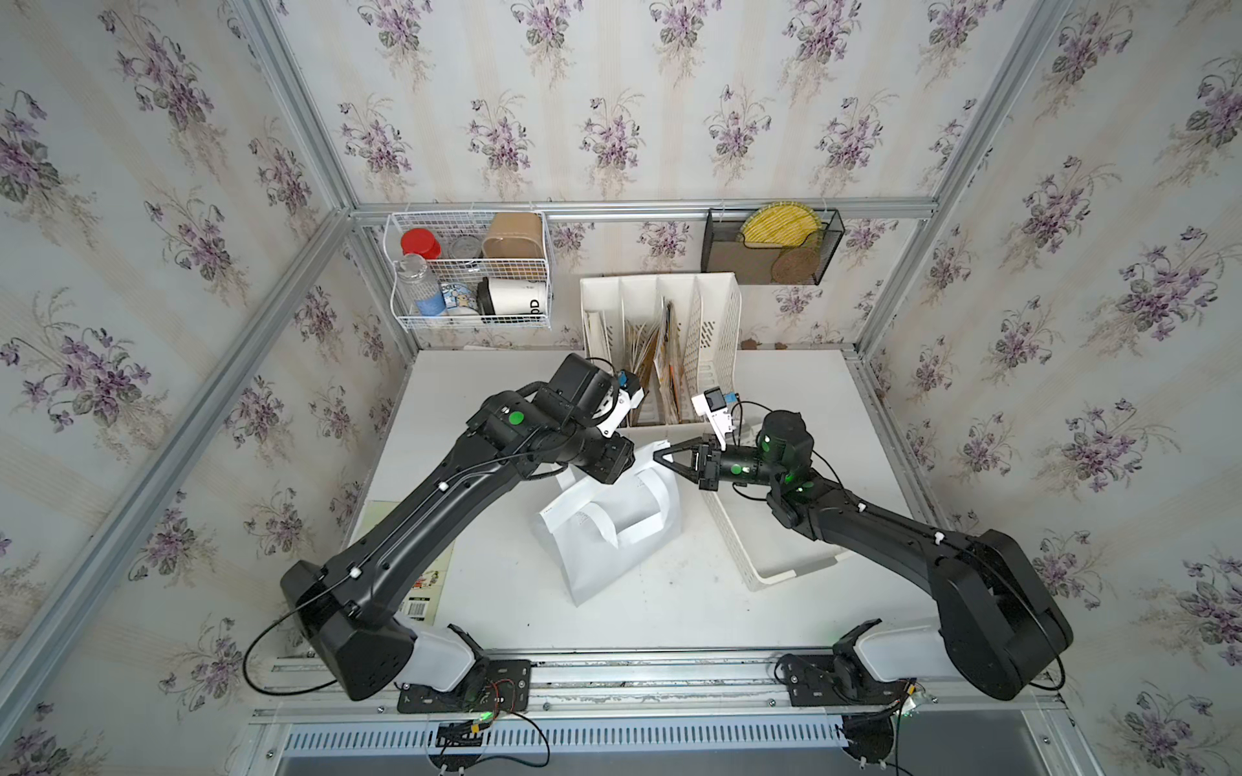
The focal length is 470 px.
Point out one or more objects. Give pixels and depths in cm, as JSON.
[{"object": "woven brown round coaster", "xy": [792, 266], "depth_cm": 99.0}, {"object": "red lid jar", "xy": [422, 241], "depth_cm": 93.3}, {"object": "white black cylinder cup", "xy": [494, 297], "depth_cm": 93.6}, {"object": "clear plastic water bottle", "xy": [425, 294], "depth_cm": 92.4}]
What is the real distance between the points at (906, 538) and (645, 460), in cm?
35.7
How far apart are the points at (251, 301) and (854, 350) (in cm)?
130.7
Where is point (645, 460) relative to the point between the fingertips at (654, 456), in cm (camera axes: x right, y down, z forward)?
-1.4, 0.6, -0.6
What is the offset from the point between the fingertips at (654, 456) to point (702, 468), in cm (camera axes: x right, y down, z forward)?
7.0, 1.4, -3.4
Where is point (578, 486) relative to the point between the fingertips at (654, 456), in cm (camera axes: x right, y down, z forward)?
-11.3, 3.7, -5.4
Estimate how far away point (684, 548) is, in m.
0.894
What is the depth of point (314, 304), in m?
0.885
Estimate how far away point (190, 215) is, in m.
0.631
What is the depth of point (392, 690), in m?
0.734
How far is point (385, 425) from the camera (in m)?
1.128
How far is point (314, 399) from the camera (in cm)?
88.8
